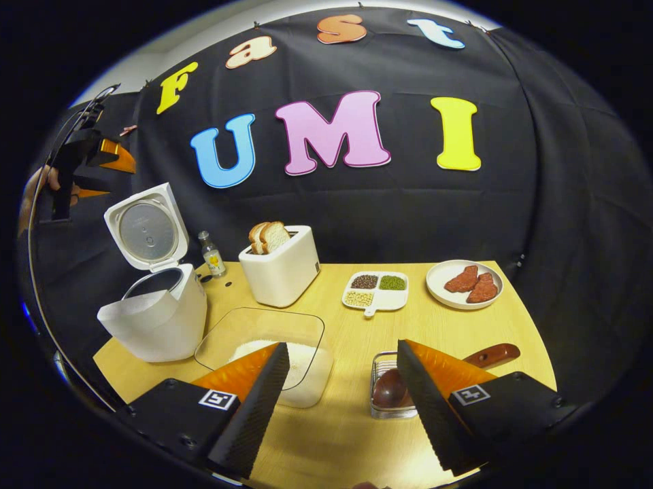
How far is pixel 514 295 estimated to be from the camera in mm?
358

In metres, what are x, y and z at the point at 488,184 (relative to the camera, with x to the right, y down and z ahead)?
(0.536, -0.236, 0.558)

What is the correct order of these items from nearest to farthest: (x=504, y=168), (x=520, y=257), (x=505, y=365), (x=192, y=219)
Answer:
(x=505, y=365) < (x=504, y=168) < (x=520, y=257) < (x=192, y=219)

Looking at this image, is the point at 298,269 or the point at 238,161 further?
the point at 238,161

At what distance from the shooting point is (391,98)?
1.715ft

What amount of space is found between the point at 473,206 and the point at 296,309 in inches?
26.15

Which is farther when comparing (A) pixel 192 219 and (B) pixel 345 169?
(A) pixel 192 219

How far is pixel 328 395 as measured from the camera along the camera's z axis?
273 millimetres

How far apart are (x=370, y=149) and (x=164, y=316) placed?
0.732 metres

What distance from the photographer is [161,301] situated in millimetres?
312

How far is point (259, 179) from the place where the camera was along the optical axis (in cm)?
73.8

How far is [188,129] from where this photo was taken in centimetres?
67.9

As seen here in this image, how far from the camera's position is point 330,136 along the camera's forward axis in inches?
24.53

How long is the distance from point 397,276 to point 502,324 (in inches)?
12.31

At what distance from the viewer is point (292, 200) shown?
74.6cm

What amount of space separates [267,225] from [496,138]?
796 mm

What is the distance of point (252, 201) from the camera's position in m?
0.782

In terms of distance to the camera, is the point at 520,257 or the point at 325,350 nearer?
the point at 325,350

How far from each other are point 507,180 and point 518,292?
51.2 cm

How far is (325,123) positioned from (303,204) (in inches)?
12.92

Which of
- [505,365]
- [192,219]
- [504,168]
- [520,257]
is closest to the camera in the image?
[505,365]

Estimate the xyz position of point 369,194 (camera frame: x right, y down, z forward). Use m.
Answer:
(0.138, -0.183, 0.677)

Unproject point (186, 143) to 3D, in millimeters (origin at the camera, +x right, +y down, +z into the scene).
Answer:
(-622, -505, 713)
